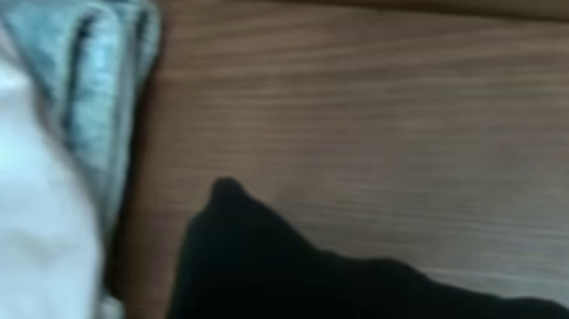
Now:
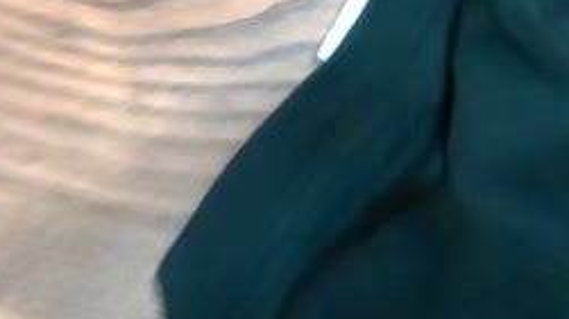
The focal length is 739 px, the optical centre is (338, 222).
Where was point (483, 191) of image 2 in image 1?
out of view
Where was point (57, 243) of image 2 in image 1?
out of view
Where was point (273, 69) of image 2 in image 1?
out of view
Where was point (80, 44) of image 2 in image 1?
out of view
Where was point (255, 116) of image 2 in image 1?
out of view
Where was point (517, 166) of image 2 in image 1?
out of view
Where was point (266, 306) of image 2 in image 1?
out of view
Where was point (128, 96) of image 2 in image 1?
out of view
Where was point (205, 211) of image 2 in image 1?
out of view
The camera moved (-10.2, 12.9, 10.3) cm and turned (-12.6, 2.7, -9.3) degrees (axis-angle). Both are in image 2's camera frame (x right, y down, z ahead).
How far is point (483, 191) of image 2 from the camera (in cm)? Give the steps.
In image 1: out of view, so can't triangulate
Estimated depth ≈ 20.9 cm
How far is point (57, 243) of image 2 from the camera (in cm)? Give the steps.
In image 1: out of view, so can't triangulate
Estimated depth ≈ 21.6 cm
